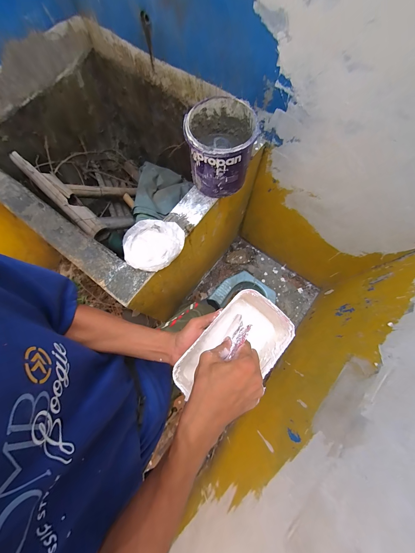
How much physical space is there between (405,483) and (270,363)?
1.009 feet

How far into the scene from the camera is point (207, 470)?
1.09 m

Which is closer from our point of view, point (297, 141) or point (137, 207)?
point (297, 141)

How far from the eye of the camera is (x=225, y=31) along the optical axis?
61.7 cm

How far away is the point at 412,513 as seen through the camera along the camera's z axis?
0.33 meters

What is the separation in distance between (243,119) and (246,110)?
1.22 inches

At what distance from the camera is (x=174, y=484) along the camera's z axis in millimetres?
237

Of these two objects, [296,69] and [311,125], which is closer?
[296,69]

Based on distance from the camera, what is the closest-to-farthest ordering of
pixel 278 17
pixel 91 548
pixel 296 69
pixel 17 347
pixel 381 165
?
pixel 17 347 → pixel 91 548 → pixel 278 17 → pixel 296 69 → pixel 381 165

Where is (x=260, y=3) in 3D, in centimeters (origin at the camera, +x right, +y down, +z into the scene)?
(12.1, -62.0, 50.0)

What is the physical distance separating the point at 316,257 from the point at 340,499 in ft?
3.06

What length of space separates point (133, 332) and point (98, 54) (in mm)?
1194

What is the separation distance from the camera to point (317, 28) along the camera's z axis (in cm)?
47.4

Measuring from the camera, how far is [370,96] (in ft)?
1.70

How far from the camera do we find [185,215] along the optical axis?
69.6 centimetres

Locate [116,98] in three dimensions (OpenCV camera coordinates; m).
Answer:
(-0.449, -0.879, 1.088)

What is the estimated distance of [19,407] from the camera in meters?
0.20

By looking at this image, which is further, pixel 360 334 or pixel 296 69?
pixel 360 334

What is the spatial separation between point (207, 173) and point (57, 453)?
0.64m

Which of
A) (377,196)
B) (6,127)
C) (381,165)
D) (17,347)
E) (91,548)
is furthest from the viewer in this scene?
(6,127)

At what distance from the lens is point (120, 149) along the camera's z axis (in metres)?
1.37

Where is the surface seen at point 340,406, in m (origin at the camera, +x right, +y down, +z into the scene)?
(0.358, 0.351, 0.594)

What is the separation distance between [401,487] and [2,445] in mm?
557
